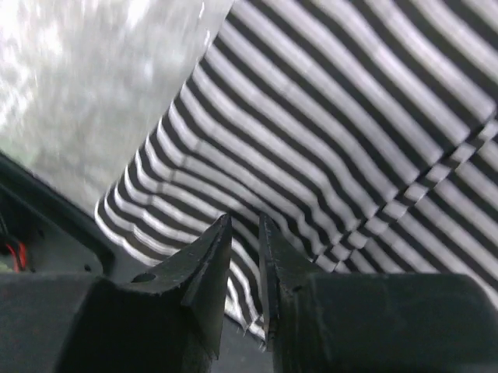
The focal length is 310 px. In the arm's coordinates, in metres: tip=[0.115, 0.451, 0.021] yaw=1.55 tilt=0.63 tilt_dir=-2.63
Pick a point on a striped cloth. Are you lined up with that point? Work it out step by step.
Striped cloth: at (336, 116)
Spot straight below the gripper: (246, 220)
Offset right in the image ≈ 0.039 m
Offset up in the image ≈ 0.053 m
Image right, in the arm's axes = (cos(yaw), sin(yaw)) = (cos(1.55), sin(1.55)) = (0.021, 1.000)
Image up, in the arm's axes = (-sin(yaw), cos(yaw)) = (-1.000, 0.021)
Move = offset right · image right + offset up · image up = 0.039 · (0.021, 1.000) + 0.053 · (-1.000, 0.021) = (-0.052, 0.040) m
New position = tip + move = (0.115, 0.451) + (-0.052, 0.040) = (0.063, 0.491) m
Length of the move = √((-0.052)² + 0.040²) = 0.066 m
Lined up (within 0.02 m)? 0.066 ≥ 0.02, so no
